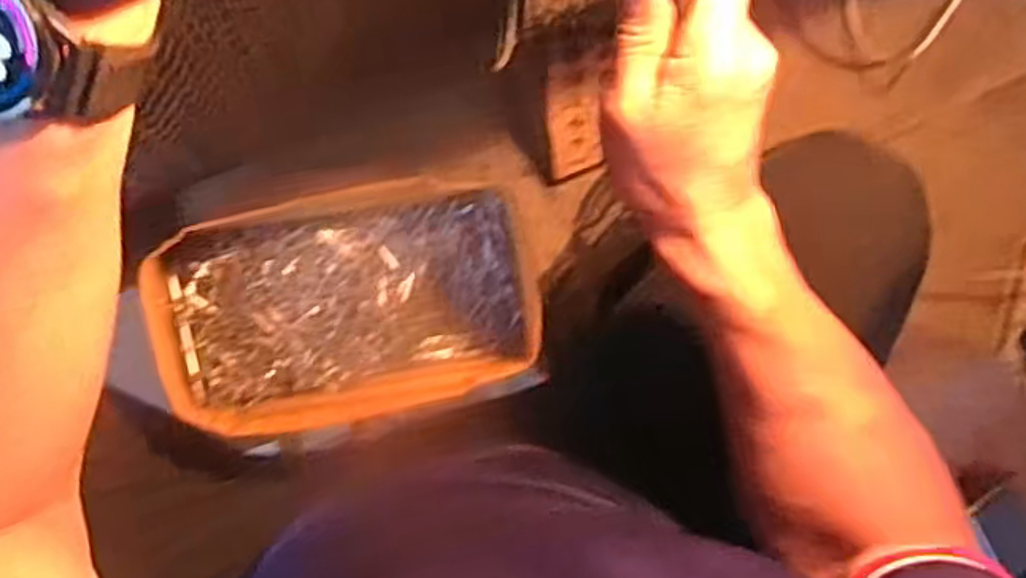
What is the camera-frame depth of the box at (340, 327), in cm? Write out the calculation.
Edges: (154, 358), (531, 263)
Actual size across the view ≈ 23.1 cm
Size in the image = √((531 - 154)² + (358 - 263)²) = 389 px
Focal length ≈ 910 px
Depth = focal length · actual size / size in the image = 910 · 23.1 / 389 = 54.0 cm
